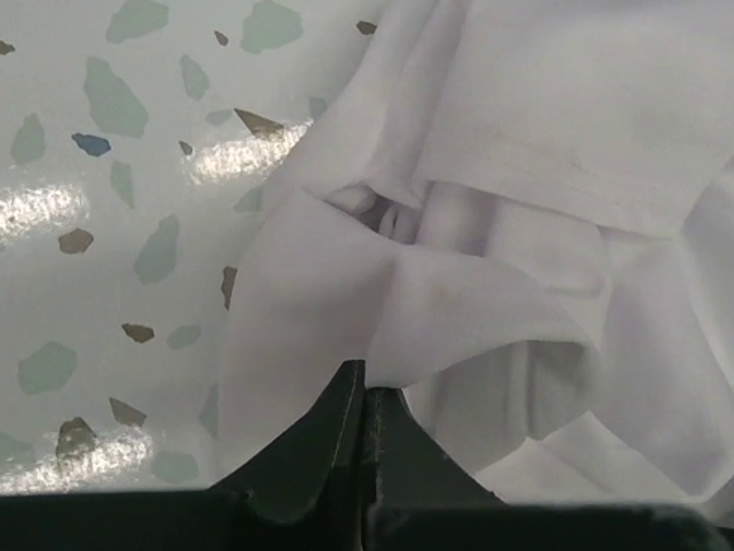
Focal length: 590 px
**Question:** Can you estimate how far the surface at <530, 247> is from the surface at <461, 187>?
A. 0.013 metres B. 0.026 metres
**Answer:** B

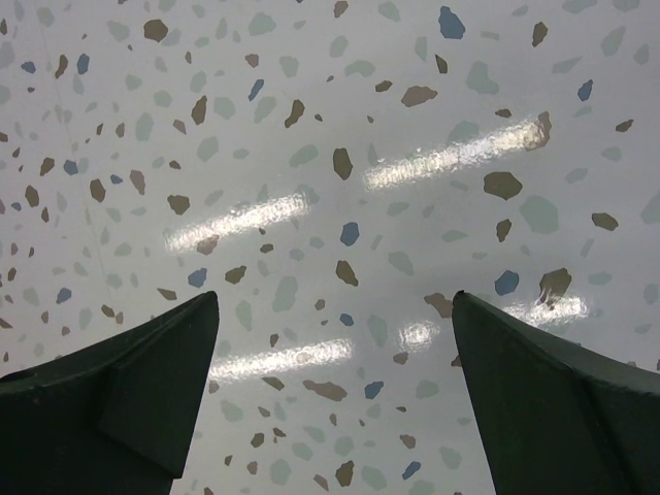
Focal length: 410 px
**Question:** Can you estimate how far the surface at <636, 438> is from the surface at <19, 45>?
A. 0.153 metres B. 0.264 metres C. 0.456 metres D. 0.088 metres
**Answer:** C

